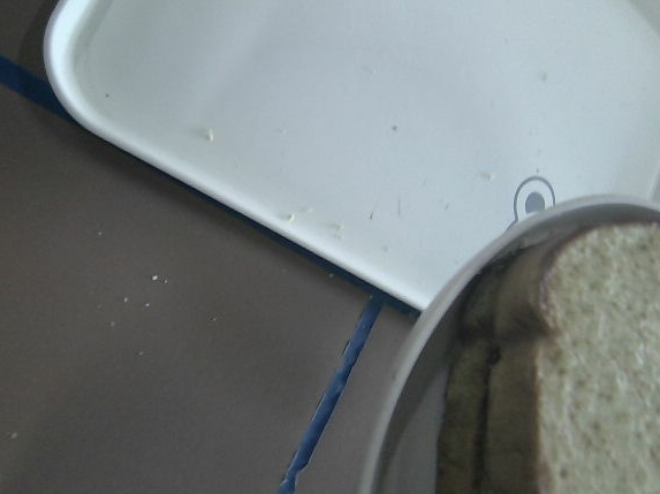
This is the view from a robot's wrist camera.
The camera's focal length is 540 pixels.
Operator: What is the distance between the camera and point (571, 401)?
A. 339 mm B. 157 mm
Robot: B
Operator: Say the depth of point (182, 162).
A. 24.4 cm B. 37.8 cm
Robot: A
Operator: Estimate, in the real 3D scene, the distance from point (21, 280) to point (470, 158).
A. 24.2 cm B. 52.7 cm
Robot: A
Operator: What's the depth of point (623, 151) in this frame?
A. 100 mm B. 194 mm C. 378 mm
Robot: C
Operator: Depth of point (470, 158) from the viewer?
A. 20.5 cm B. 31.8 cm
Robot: B
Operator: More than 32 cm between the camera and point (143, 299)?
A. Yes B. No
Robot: B
